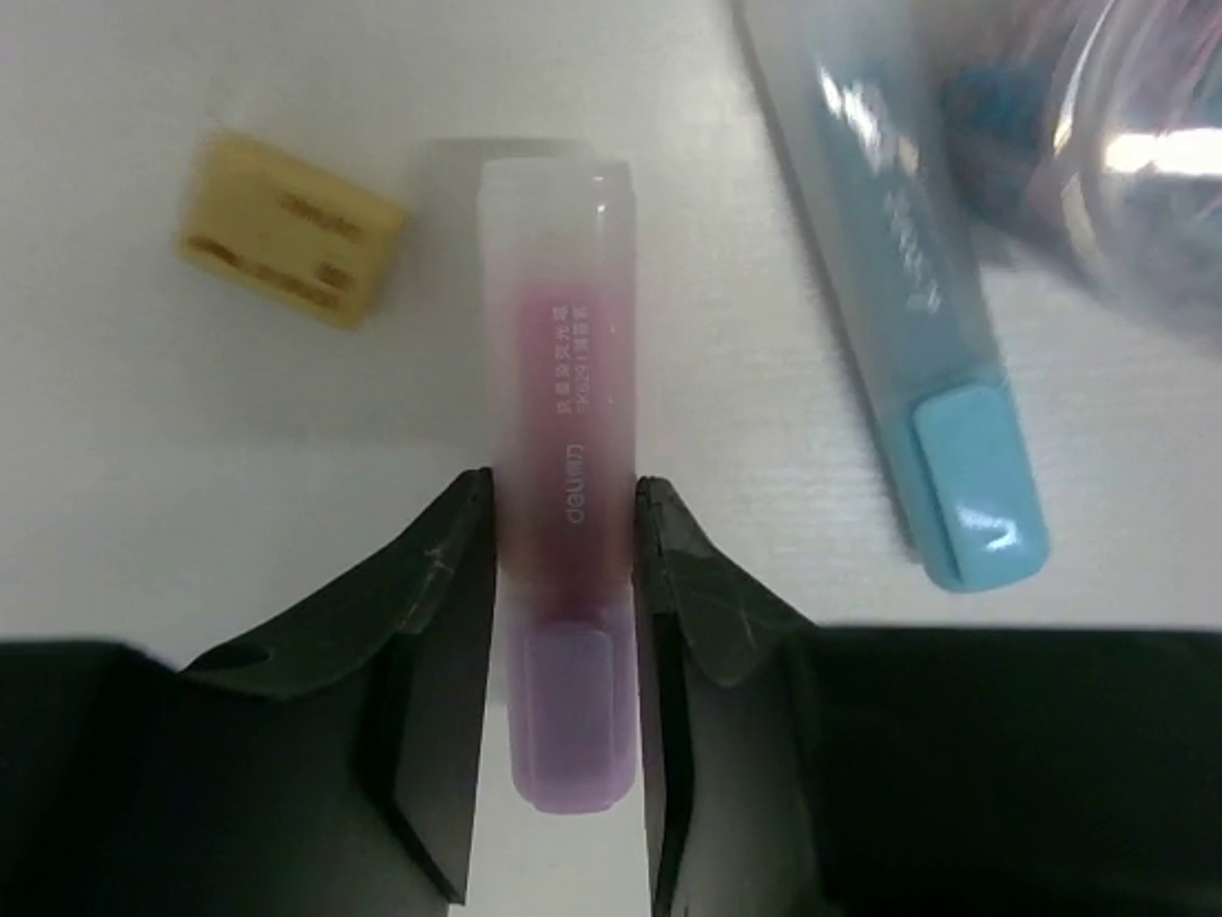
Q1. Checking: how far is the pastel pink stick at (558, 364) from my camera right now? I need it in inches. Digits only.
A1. 5.0

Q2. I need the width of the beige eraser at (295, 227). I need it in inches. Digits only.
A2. 0.9

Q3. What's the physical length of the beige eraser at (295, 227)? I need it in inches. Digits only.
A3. 1.4

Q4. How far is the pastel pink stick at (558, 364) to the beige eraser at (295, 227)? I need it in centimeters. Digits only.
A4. 5.1

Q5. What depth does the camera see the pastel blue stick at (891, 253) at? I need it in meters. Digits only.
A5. 0.142

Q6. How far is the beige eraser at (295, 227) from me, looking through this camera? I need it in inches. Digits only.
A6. 5.6

